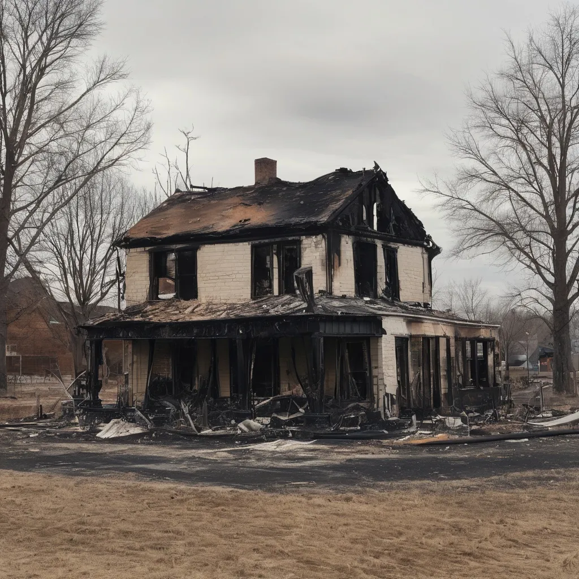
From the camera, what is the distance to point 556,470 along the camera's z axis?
537 inches

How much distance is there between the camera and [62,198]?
116 feet

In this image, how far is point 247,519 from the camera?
380 inches

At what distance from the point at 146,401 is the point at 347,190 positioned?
9766mm

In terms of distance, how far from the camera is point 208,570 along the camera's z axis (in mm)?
7457

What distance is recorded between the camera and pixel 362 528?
916 centimetres

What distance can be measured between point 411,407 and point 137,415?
323 inches

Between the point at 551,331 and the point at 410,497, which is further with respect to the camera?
the point at 551,331

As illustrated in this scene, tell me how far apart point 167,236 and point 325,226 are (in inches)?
225

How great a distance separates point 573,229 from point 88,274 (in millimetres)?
22799

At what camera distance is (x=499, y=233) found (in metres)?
34.2

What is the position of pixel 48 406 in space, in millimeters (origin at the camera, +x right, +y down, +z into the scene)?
(-9488, 4594, 30188)

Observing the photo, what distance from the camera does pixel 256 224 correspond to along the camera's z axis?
24.6 m

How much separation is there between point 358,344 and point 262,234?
4.73 m

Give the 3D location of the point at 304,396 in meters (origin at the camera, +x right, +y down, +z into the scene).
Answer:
(0.44, 3.15, 22.66)

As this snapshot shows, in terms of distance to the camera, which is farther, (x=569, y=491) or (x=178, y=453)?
(x=178, y=453)

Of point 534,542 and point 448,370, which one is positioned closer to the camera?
point 534,542

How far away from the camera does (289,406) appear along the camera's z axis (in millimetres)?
22453

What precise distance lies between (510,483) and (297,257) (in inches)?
511

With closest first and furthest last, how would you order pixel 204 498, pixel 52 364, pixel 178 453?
pixel 204 498 → pixel 178 453 → pixel 52 364

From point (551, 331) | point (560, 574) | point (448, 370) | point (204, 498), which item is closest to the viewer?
point (560, 574)

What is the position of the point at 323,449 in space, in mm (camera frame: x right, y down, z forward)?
(771, 3601, 17297)

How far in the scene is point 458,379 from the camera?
25.8 metres
